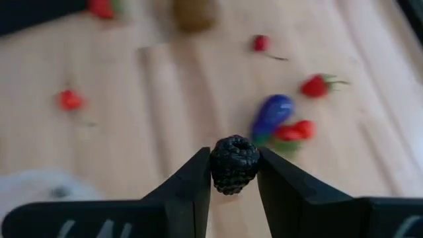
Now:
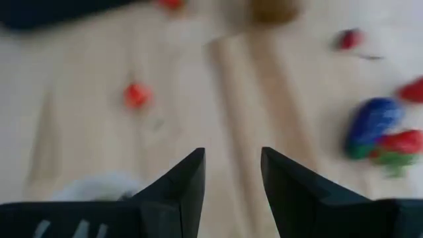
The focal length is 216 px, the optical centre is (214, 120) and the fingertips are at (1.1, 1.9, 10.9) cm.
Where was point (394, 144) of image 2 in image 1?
[285, 133]
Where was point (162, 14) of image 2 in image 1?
[96, 24]
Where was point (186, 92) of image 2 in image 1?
[115, 96]
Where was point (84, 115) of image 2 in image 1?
[23, 119]
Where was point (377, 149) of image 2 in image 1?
[273, 137]
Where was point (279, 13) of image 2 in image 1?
[198, 22]
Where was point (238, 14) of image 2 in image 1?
[166, 22]
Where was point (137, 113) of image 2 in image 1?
[71, 115]
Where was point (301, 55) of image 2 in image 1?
[220, 57]
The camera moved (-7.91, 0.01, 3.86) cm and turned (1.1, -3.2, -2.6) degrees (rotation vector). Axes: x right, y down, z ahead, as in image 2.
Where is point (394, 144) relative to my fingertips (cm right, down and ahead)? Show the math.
Match in image 1: (285, 133)
Lens distortion: small
With the camera's turn undone = (285, 133) rotated by (-1.1, 3.2, 2.6) degrees = (298, 141)
Parallax in x = 298 − 394 = -96 px
Pixels from centre = 298 − 214 = 84 px
Depth = (focal length × move right − pixels from centre × move ahead) ÷ parallax = (216 × (-7.91) − 84 × 3.86) ÷ (-96) = (-1708.56 − 324.24) ÷ (-96) = -2032.8 ÷ (-96) = 21.2 cm
Right of the camera ≈ 17.9 cm
Down from the camera ≈ 2.5 cm
Offset = (right, down, depth) − fingertips = (17.9, 2.5, 21.2) − (1.1, 1.9, 10.9) = (16.8, 0.6, 10.3) cm
Between the fingers? no
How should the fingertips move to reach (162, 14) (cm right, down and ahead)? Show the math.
Match in image 1: (96, 24)
Lens distortion: small
With the camera's turn undone = (96, 24) rotated by (-1.1, 3.2, 2.6) degrees = (116, 27)
Parallax in x = 116 − 162 = -46 px
Pixels from centre = 116 − 214 = -98 px
Depth = (focal length × move right − pixels from centre × move ahead) ÷ parallax = (216 × (-7.91) − (-98) × 3.86) ÷ (-46) = (-1708.56 − (-378.28)) ÷ (-46) = -1330.28 ÷ (-46) = 28.9 cm
Right of the camera ≈ -7.1 cm
Down from the camera ≈ -14.3 cm
Offset = (right, down, depth) − fingertips = (-7.1, -14.3, 28.9) − (1.1, 1.9, 10.9) = (-8.2, -16.2, 18.0) cm
Between the fingers? no
